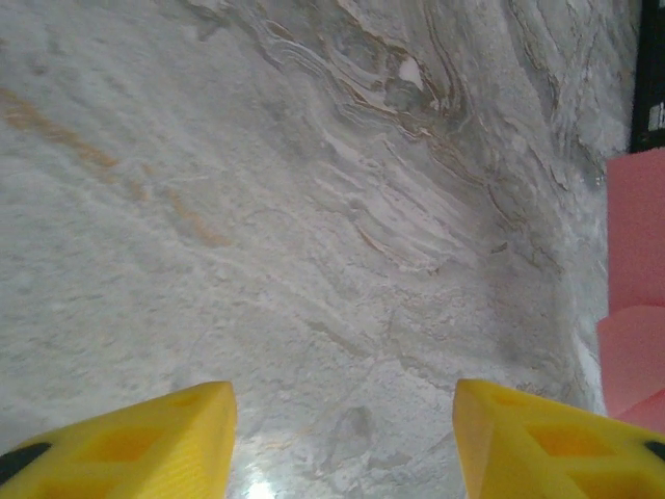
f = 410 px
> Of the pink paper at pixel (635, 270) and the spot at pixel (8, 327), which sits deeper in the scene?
I think the pink paper at pixel (635, 270).
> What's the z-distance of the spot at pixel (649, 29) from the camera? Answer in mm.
Roughly 513 mm from the viewpoint.
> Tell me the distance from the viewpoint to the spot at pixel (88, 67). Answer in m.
Roughly 0.149 m.
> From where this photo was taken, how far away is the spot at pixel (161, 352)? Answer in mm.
Maybe 164 mm.
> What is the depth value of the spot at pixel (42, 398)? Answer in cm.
It's roughly 14.0 cm from the lens.
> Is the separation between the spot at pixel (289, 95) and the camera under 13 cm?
no
